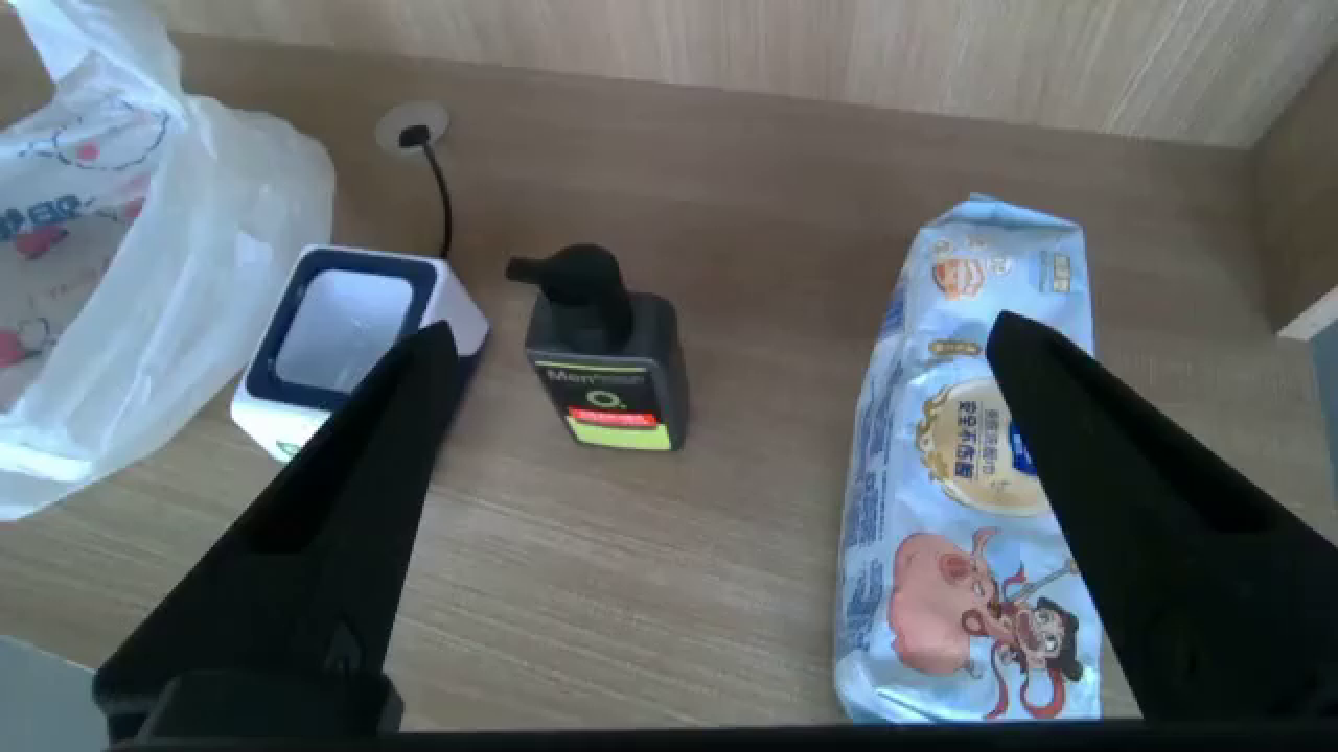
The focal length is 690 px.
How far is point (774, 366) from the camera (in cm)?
41.5
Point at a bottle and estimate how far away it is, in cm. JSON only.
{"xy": [601, 341], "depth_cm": 29.9}
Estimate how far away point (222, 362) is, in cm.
38.0
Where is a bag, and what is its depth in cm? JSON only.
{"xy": [170, 189], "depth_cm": 34.3}
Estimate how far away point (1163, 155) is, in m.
0.455
